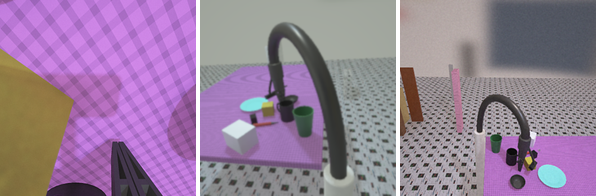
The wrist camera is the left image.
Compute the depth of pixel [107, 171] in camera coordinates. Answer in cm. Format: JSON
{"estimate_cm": 9.6}
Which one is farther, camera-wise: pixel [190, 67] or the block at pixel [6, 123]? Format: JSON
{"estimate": "pixel [190, 67]"}
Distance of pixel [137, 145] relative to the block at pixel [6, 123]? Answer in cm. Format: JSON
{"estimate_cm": 9.1}
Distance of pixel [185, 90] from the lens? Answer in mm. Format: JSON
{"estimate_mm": 75}
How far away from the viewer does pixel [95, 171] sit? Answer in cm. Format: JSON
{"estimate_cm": 9.5}
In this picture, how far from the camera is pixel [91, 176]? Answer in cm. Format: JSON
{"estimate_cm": 9.7}
